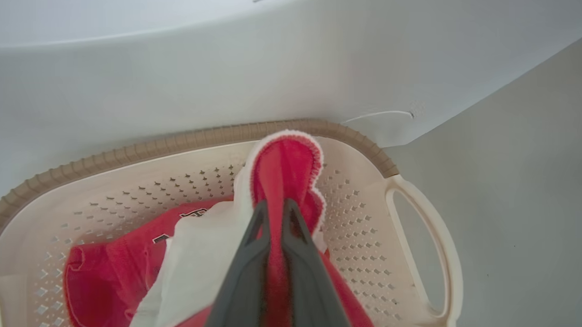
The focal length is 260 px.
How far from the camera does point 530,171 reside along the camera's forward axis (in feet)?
1.463

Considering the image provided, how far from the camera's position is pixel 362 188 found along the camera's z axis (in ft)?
0.694

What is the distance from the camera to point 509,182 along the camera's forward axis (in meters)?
0.428

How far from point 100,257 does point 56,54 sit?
0.208 metres

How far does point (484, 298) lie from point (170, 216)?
0.427m

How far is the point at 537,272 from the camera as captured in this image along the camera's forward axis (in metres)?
0.385

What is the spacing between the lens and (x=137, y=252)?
22.9 cm

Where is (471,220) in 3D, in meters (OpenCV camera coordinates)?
(0.272, 0.086, 0.390)

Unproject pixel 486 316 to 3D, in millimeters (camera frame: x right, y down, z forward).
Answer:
(268, 210, 348)

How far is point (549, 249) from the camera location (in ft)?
1.321

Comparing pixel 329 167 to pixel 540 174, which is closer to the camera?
pixel 329 167

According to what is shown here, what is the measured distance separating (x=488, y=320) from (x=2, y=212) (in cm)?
54.0

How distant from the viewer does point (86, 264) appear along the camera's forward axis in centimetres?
22.3

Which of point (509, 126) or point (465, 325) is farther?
point (509, 126)

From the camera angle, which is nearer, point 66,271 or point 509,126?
point 66,271

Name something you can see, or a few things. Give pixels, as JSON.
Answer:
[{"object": "clothes", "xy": [284, 166]}, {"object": "basket", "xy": [100, 157]}]

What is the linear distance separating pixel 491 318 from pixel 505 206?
170 millimetres

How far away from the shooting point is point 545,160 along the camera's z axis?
0.462 m
